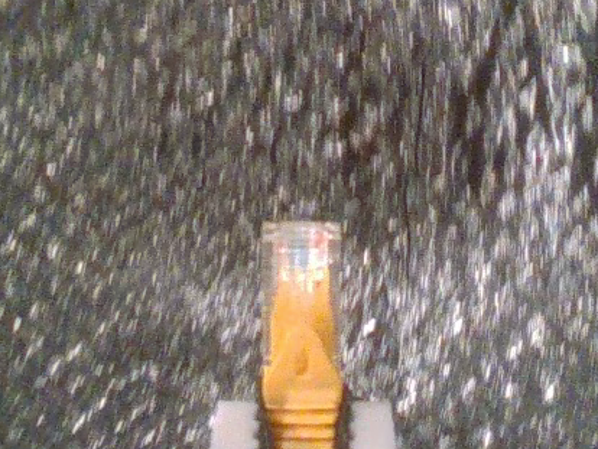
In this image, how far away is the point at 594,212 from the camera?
0.260 meters

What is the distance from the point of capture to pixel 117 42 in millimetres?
246

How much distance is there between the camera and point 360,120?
252 millimetres

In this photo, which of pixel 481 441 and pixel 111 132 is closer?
pixel 111 132

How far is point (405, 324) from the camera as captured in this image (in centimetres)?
26.9

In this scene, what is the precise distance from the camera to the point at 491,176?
257mm

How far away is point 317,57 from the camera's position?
0.247m

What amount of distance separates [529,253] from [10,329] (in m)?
0.157

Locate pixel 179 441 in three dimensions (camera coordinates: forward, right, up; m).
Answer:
(0.277, -0.037, -0.068)

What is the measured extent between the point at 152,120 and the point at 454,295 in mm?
104

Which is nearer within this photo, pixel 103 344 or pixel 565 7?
pixel 565 7

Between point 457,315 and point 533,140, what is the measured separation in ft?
0.188

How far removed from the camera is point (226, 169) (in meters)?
0.256

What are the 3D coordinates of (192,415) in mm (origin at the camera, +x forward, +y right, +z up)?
(275, -33, -60)

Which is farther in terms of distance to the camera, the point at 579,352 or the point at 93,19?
the point at 579,352

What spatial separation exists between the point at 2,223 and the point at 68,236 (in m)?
0.019

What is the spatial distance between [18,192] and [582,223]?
16.6 cm

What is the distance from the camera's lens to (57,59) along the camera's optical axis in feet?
0.811

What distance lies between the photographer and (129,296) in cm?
26.5

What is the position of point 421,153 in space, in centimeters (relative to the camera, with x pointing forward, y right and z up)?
(25.5, 3.5, 2.1)
